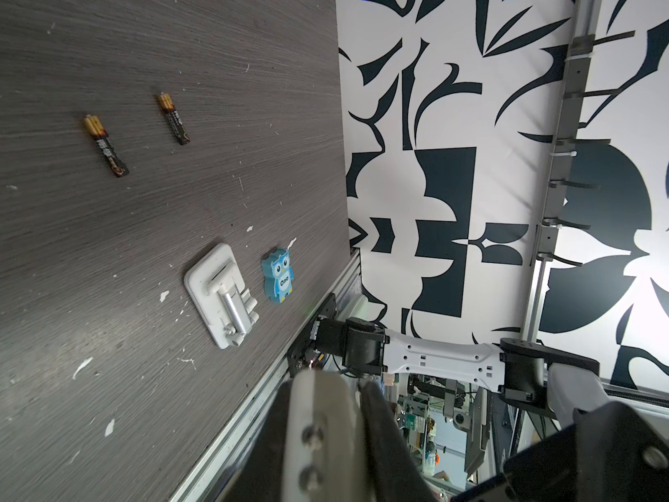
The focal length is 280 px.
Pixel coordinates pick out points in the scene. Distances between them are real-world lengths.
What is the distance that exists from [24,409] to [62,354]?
0.110 feet

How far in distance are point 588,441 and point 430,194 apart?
627 mm

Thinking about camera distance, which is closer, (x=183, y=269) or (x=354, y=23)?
(x=183, y=269)

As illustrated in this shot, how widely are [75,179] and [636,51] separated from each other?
0.815 meters

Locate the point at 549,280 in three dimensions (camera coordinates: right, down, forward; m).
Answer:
(0.499, 0.063, 0.670)

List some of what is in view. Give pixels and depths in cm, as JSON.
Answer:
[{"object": "white ribbed stand", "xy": [218, 295], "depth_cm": 31.6}]

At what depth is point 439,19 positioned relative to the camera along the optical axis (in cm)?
56.6

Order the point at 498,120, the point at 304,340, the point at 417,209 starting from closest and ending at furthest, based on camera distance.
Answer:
the point at 304,340 < the point at 498,120 < the point at 417,209

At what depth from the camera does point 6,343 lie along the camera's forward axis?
17.3 cm

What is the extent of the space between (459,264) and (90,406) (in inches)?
29.04

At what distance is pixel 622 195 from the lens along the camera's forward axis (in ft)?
1.856

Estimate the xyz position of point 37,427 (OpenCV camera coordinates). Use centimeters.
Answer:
(-20.5, 11.3, 19.1)

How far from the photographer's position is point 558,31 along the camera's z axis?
20.12 inches

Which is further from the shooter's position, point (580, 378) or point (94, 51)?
point (580, 378)

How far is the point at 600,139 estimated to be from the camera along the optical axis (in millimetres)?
545

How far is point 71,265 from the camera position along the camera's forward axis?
19.8cm

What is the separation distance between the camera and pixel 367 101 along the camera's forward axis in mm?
673

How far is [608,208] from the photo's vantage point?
581 millimetres
